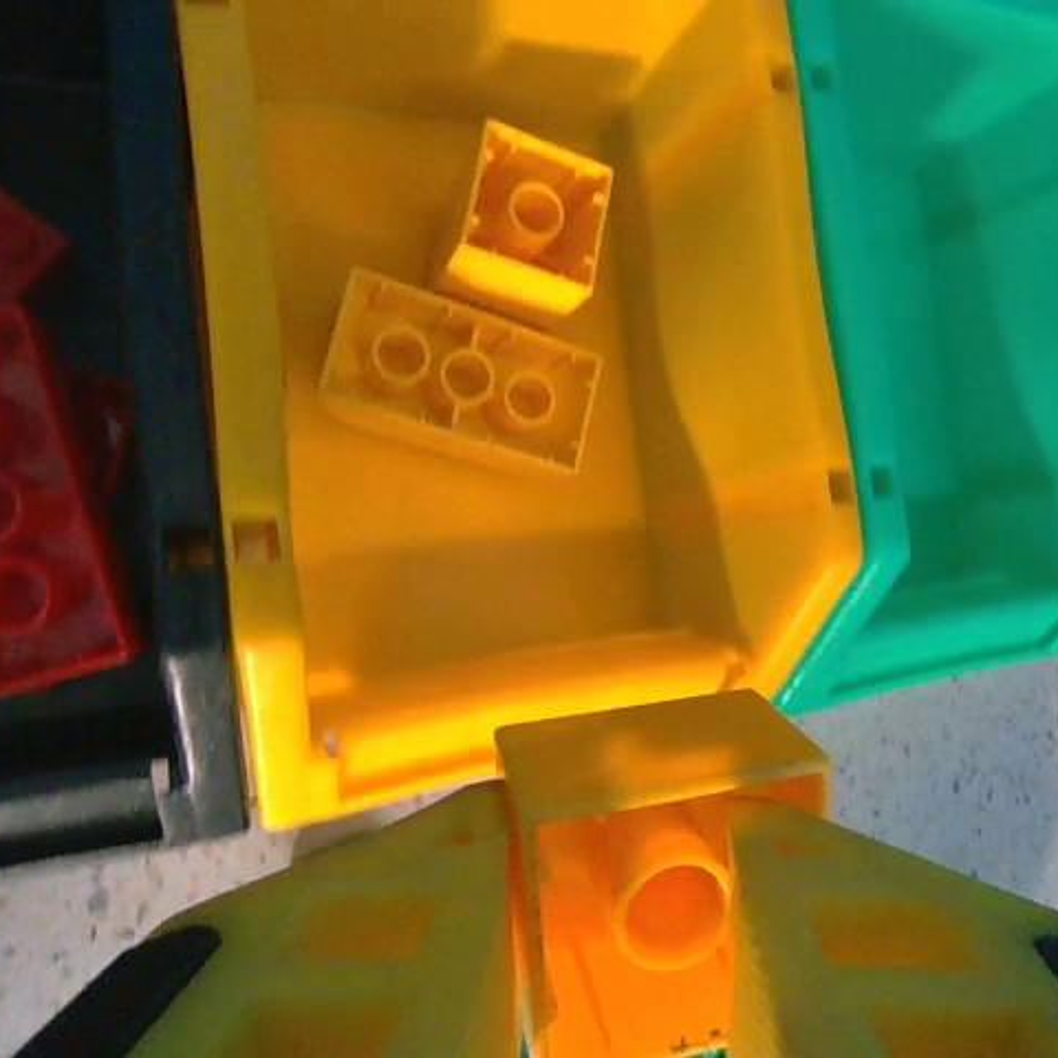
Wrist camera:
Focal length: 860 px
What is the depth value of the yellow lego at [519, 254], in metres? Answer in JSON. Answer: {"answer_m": 0.196}
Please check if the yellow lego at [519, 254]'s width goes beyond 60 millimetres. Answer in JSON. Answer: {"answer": false}
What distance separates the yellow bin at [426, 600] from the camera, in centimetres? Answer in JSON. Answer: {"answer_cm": 21.7}
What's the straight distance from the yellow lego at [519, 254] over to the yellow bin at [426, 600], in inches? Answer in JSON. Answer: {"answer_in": 3.4}
